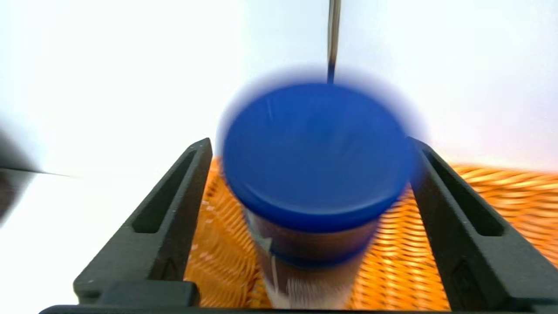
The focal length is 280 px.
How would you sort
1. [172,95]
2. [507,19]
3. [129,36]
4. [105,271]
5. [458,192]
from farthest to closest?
1. [172,95]
2. [129,36]
3. [507,19]
4. [458,192]
5. [105,271]

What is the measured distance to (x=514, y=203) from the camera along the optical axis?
180 millimetres

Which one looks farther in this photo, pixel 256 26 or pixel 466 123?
pixel 466 123

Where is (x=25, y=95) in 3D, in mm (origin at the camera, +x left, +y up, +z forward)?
(206, 51, 226)

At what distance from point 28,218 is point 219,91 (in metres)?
0.26

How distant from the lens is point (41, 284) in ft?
0.80

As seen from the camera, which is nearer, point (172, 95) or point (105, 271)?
point (105, 271)

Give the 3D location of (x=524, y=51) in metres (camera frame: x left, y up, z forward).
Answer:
(-0.121, 0.053, 0.139)

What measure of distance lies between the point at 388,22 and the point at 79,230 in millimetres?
314

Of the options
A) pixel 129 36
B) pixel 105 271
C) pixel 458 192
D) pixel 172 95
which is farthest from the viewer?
pixel 172 95

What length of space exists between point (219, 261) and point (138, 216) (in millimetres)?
121

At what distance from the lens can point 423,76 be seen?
0.522 ft

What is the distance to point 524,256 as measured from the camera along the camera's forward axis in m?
0.07

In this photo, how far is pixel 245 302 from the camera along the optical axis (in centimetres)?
20.2

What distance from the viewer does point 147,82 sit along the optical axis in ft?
0.62

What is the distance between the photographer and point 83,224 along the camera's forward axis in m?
0.28

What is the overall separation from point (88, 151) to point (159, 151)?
0.271 ft

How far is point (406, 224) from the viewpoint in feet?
0.68

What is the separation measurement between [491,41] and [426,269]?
0.16 metres

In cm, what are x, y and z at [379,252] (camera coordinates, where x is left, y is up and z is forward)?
(-7.7, -7.3, 22.2)

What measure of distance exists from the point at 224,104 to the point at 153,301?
0.507 ft

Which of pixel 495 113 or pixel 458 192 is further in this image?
pixel 495 113

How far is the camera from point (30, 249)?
26.4cm
